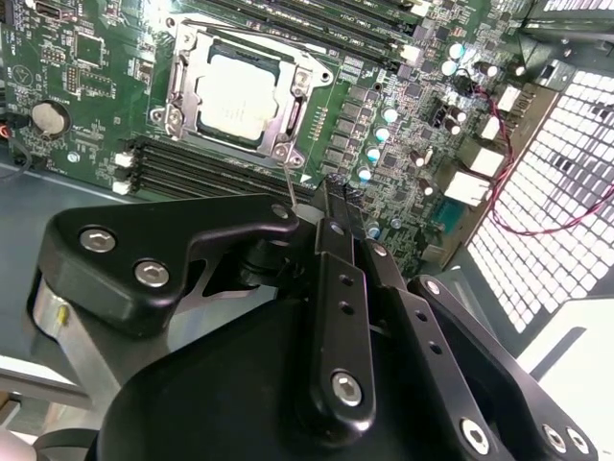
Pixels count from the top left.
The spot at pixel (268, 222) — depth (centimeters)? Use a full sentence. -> The picture puts the spot at pixel (268, 222) at a depth of 10.5 cm.
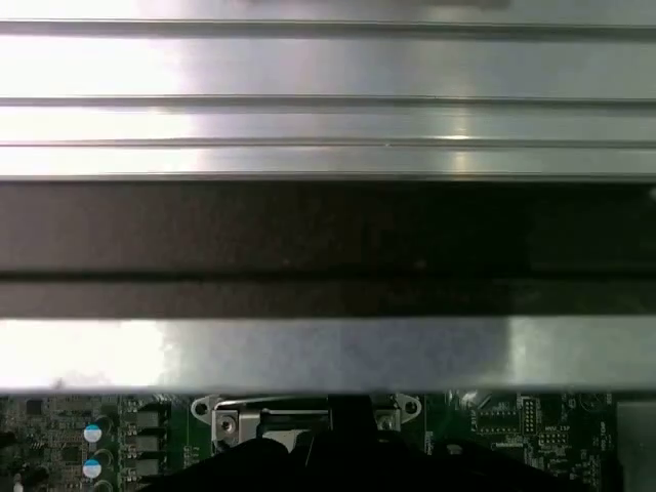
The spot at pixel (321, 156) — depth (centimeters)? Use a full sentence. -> The picture puts the spot at pixel (321, 156) at a depth of 20.8 cm.
